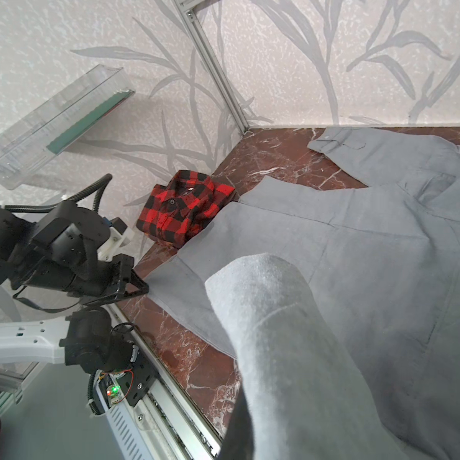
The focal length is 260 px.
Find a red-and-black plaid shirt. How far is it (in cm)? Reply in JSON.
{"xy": [182, 205], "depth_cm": 69.6}
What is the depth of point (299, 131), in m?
0.811
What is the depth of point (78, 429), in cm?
52.4
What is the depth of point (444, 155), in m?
0.487
